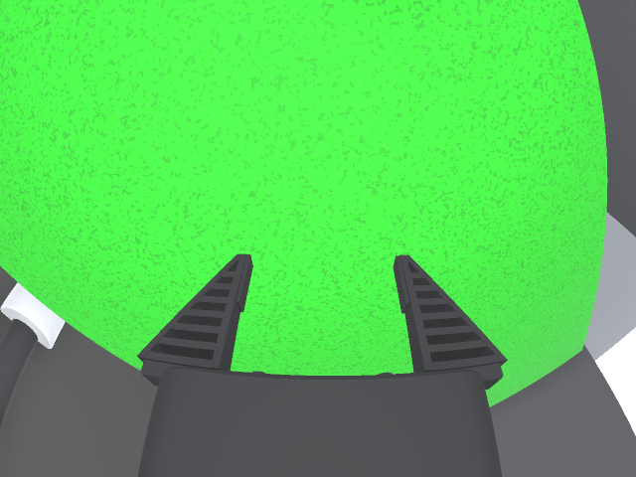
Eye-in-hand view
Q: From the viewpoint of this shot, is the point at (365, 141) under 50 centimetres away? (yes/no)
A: yes
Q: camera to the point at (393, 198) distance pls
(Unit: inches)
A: about 8.6 inches
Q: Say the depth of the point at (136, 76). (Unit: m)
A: about 0.148 metres
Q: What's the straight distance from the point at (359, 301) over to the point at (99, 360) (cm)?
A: about 37.4 centimetres
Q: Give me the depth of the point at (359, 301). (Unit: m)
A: about 0.279 metres
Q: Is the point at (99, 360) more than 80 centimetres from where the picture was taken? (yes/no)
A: no
